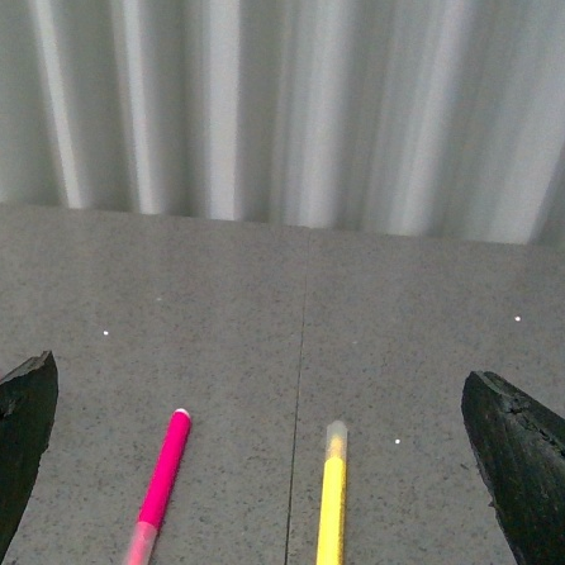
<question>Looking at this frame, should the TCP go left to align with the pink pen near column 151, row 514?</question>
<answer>yes</answer>
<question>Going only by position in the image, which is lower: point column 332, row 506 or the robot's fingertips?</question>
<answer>point column 332, row 506</answer>
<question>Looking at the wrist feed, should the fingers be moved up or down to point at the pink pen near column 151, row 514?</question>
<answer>down</answer>
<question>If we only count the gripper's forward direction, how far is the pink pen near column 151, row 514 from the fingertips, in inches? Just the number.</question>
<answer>4.9</answer>
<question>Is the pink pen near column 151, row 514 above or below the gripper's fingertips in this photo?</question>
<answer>below</answer>
